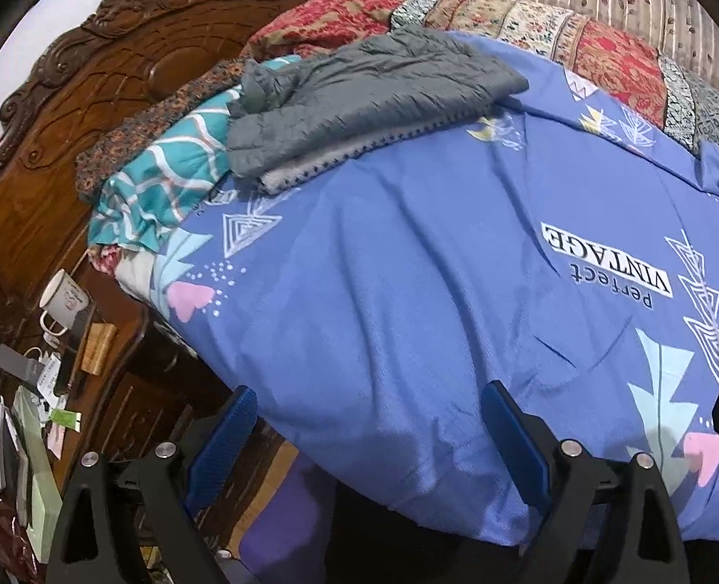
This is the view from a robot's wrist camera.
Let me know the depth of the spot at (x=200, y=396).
approximately 46 centimetres
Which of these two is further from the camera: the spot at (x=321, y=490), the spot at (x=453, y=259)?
the spot at (x=321, y=490)
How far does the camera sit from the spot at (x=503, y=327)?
approximately 19 centimetres
